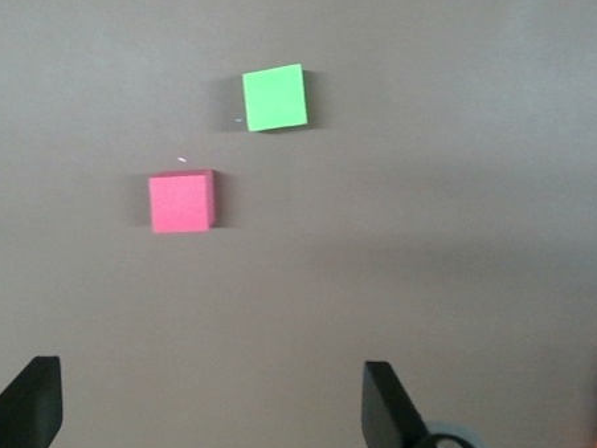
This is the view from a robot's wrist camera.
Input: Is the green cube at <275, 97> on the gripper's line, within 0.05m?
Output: No.
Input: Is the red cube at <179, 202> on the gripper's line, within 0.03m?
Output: No.
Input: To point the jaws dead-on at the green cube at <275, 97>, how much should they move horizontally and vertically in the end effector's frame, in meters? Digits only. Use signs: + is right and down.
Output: [0.042, -0.128]
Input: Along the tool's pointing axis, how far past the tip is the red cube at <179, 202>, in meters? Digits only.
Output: 0.396
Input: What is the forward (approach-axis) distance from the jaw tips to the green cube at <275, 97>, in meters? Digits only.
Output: 0.380
